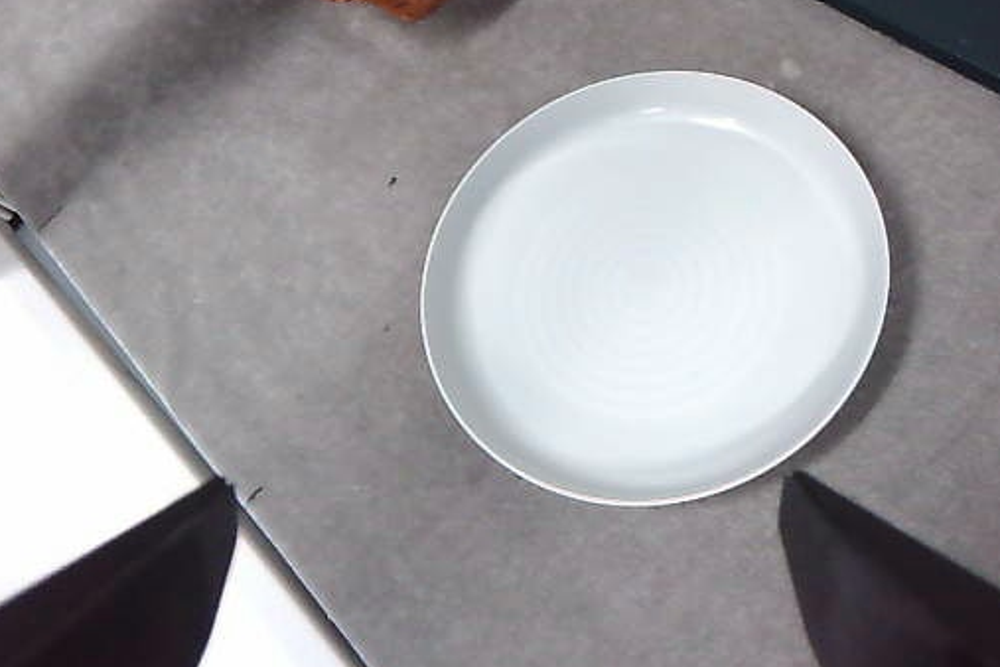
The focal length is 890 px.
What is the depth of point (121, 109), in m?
0.518
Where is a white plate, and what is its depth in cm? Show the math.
Location: (653, 306)
Endpoints: (420, 306), (888, 270)
Size in pixels = √((888 − 420)² + (306 − 270)²) = 469 px
True size ≈ 18.5 cm
Distance from the camera = focal length × true size ÷ size in pixels = 890 × 18.5 ÷ 469 = 35.1 cm
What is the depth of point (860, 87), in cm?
37.0
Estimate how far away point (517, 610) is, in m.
0.337
